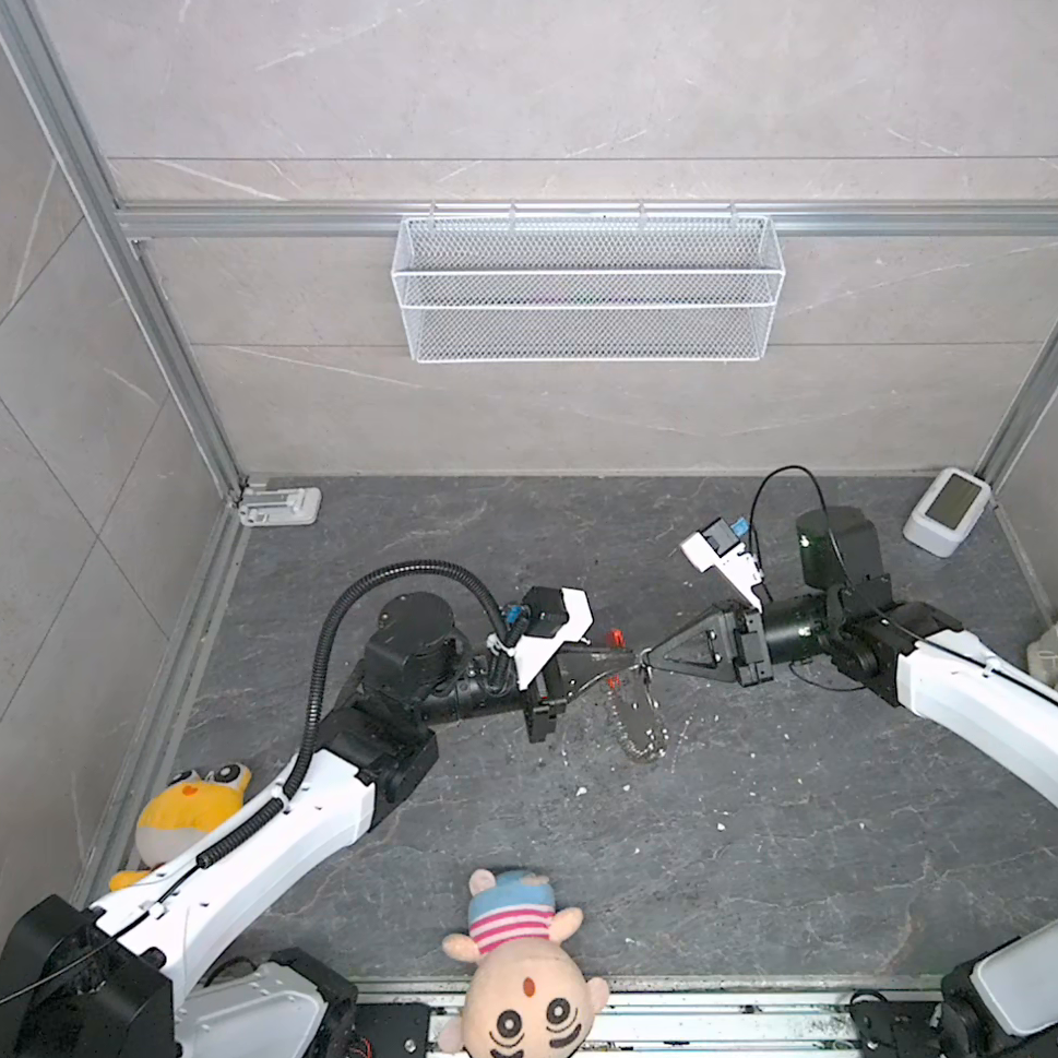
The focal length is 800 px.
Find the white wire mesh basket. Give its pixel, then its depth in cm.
(709, 301), 89.9 cm
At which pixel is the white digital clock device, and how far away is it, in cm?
(957, 500), 114.9 cm
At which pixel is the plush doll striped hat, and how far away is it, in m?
(531, 1005), 0.701 m
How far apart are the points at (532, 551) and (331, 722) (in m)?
0.57
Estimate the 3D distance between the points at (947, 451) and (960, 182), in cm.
44.3
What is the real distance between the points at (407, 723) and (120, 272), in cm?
72.3
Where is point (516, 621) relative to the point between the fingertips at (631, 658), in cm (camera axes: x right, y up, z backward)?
-9.2, 4.4, 11.5
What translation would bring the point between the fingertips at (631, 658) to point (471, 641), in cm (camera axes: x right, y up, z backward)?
-13.0, 2.6, 8.7
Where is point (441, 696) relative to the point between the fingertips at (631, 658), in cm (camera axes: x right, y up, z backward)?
-15.5, -1.9, 7.2
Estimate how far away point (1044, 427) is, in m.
1.17
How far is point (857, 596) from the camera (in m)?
0.68
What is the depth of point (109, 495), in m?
0.96
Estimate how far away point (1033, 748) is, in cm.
51.5
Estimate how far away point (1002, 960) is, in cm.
62.5
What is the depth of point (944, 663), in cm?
58.9
